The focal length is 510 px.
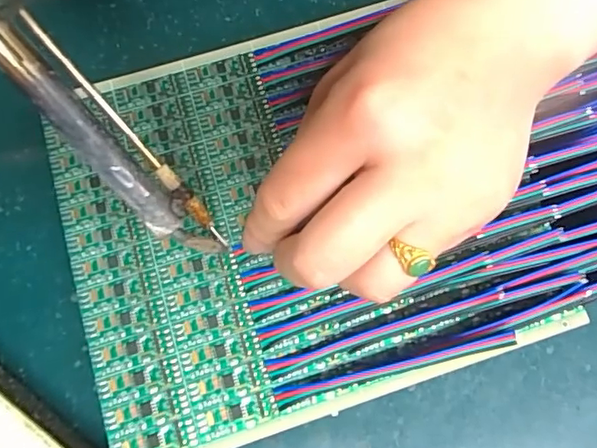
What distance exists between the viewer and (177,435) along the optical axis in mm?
207

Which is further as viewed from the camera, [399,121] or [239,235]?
[239,235]

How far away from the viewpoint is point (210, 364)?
0.212 meters

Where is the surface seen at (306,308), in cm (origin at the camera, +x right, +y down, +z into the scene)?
(0.4, 3.4, 21.4)

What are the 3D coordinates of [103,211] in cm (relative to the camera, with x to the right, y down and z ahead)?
(-8.2, -0.6, 22.7)

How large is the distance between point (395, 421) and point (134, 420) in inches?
4.08

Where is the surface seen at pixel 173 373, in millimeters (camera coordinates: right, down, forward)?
(-49, 59, 212)

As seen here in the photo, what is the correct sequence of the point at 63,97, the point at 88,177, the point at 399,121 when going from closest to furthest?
the point at 399,121 → the point at 63,97 → the point at 88,177

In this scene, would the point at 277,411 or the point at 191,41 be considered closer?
the point at 277,411

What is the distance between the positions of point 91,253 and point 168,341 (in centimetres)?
4.9

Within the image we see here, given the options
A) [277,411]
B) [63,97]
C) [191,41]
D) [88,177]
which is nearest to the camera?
[63,97]

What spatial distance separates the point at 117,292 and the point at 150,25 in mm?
132

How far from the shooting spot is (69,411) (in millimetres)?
225

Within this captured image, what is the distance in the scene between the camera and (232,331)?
214 millimetres

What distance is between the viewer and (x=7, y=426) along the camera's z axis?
20.9cm

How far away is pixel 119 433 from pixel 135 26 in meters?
0.186

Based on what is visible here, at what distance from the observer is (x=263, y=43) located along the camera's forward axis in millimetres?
239

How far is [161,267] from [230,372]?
0.052 meters

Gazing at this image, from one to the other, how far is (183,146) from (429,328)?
0.433ft

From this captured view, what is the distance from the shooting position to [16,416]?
21.1cm

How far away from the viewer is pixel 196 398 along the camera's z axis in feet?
0.688

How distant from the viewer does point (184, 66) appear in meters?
0.240
